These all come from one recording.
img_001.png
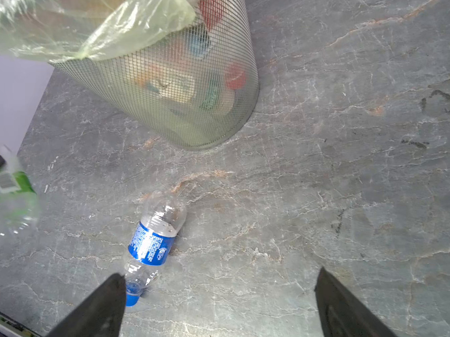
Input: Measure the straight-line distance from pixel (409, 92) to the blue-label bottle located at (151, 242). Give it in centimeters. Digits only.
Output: 40
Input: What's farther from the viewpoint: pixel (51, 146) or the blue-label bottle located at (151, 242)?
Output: pixel (51, 146)
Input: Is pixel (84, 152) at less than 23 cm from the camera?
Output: no
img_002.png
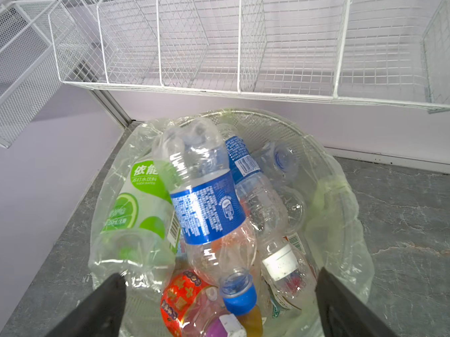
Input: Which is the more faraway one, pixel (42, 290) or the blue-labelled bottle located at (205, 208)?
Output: pixel (42, 290)
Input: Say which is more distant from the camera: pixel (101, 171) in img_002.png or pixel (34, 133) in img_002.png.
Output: pixel (101, 171) in img_002.png
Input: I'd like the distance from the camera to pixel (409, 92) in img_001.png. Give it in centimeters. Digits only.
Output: 31
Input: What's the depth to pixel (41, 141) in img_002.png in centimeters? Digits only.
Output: 57
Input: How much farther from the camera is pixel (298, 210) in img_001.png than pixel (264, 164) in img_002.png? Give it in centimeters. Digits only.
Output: 4
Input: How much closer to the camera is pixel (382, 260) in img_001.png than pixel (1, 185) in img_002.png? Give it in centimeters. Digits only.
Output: 24
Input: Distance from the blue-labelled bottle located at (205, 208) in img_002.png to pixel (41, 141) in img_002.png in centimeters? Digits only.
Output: 61
